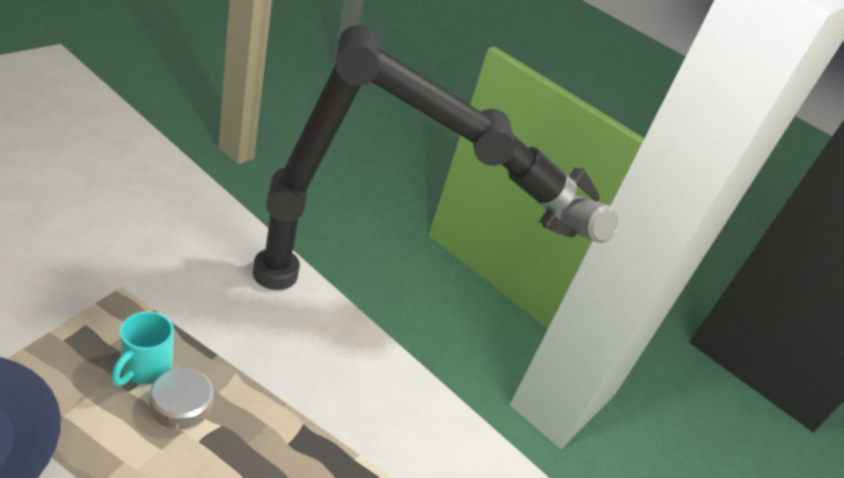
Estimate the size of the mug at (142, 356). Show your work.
True size ≈ 10.0 cm
Edge pixels: (142, 313), (142, 383)
Apparent size = 383 - 313 = 70 px
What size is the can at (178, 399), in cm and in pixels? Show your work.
True size ≈ 8.2 cm
Edge pixels: (149, 399), (212, 399)
Apparent size = 212 - 149 = 63 px
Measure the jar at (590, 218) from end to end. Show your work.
True size ≈ 9.1 cm
Edge pixels: (564, 208), (616, 229)
Apparent size = √((616 - 564)² + (229 - 208)²) = 56 px
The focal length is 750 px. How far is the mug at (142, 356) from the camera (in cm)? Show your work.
Distance from the camera = focal length × true size / apparent size = 750 × 10.0 / 70 = 107.1 cm
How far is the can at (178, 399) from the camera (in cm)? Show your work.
Distance from the camera = focal length × true size / apparent size = 750 × 8.2 / 63 = 97.6 cm
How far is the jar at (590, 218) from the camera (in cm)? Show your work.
Distance from the camera = focal length × true size / apparent size = 750 × 9.1 / 56 = 121.9 cm
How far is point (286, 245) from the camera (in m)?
1.228
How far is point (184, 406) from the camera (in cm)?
101.9
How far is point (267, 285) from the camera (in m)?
1.260
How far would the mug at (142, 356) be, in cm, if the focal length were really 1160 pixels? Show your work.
Distance from the camera = focal length × true size / apparent size = 1160 × 10.0 / 70 = 165.7 cm
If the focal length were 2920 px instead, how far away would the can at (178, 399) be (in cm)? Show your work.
Distance from the camera = focal length × true size / apparent size = 2920 × 8.2 / 63 = 380.1 cm
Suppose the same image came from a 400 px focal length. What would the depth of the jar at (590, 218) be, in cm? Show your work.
Distance from the camera = focal length × true size / apparent size = 400 × 9.1 / 56 = 65.0 cm
